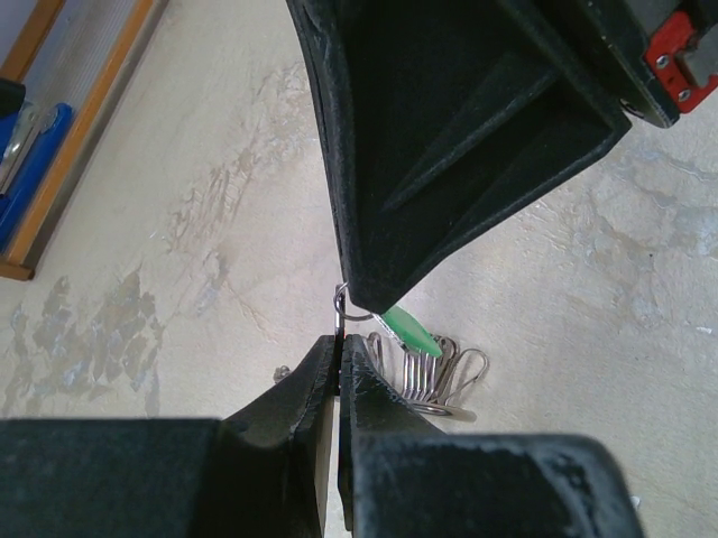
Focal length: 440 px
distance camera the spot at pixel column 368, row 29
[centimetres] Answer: About 7.8 centimetres.
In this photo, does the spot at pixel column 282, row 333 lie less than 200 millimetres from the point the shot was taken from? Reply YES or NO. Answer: NO
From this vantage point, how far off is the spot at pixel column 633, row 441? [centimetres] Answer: About 18.4 centimetres from the camera.
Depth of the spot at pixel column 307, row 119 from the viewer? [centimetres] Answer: 30.9 centimetres.
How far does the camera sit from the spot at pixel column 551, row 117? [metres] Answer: About 0.097 metres from the camera.
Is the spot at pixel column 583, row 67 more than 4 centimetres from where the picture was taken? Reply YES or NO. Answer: YES
